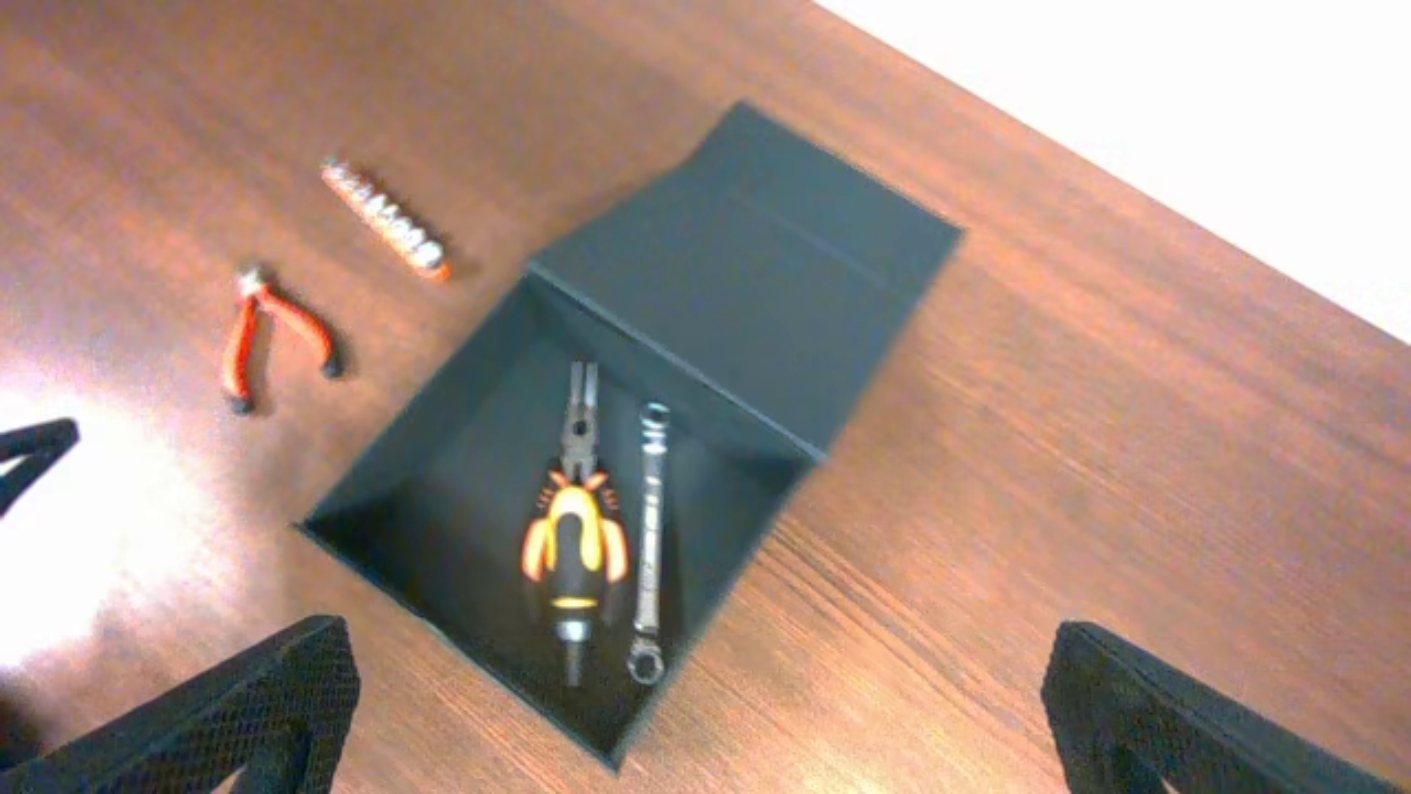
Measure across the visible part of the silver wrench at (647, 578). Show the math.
Real size ~ 16.8 cm
Edge pixels: (645, 684), (652, 402)
Apparent size = sqrt((652 - 645)**2 + (684 - 402)**2) = 282 px
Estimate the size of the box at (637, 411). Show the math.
Real size ~ 42.9 cm
Edge pixels: (457, 647), (832, 158)
Apparent size = sqrt((832 - 457)**2 + (647 - 158)**2) = 616 px
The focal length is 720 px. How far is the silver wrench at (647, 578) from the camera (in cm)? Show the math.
Depth = focal length * real size / apparent size = 720 * 16.8 / 282 = 42.9 cm
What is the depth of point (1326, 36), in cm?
42.6
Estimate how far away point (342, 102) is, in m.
0.54
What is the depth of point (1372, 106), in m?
0.44
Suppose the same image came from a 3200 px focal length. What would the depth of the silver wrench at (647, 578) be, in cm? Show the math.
Depth = focal length * real size / apparent size = 3200 * 16.8 / 282 = 190.6 cm
